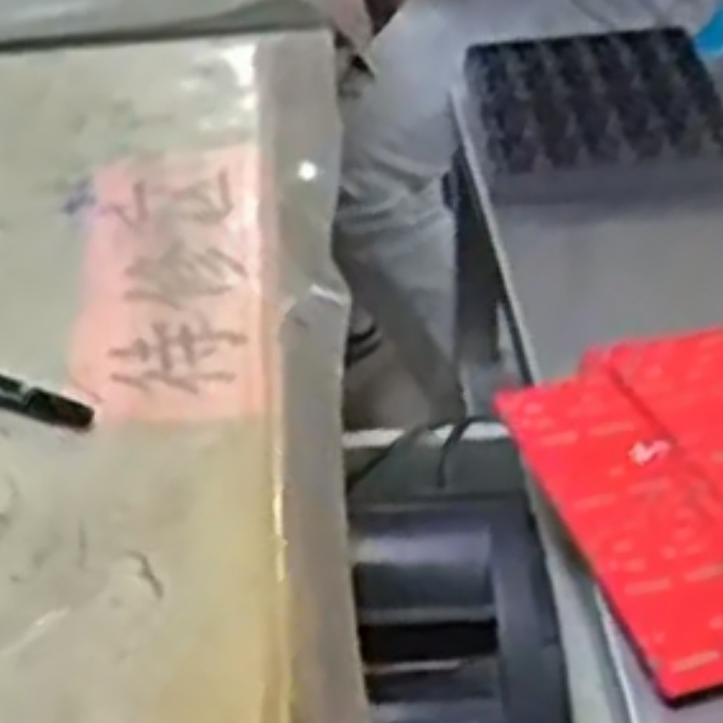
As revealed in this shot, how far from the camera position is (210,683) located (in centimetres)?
48.1

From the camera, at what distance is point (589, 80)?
0.97m

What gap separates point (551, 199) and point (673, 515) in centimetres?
28.9

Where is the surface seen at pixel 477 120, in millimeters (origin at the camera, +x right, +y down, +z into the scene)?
(67, -138, 952)

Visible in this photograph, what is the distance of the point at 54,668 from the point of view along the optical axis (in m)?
0.49

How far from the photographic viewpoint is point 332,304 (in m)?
0.67

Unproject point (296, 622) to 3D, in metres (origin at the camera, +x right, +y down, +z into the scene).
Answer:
(-0.021, 0.083, 0.507)

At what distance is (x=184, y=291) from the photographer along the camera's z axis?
25.91 inches

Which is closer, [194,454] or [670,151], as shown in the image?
[194,454]

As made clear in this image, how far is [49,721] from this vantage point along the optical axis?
46.8cm

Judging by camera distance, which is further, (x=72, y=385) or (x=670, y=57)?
(x=670, y=57)

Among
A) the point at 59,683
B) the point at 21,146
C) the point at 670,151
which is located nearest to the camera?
the point at 59,683

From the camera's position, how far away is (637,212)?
36.51 inches

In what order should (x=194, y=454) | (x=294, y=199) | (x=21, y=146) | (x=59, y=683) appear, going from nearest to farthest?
(x=59, y=683), (x=194, y=454), (x=294, y=199), (x=21, y=146)

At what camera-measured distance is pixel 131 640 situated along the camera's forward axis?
19.48 inches

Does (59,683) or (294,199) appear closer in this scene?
(59,683)

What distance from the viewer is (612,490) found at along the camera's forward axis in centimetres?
70.2

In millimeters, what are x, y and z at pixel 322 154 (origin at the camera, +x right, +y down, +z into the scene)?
(-18, -96, 763)

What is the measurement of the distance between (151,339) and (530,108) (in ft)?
1.30

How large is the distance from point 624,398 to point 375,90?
660mm

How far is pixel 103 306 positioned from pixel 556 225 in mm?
365

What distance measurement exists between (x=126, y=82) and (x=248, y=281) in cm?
20.0

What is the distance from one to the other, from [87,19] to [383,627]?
0.42 meters
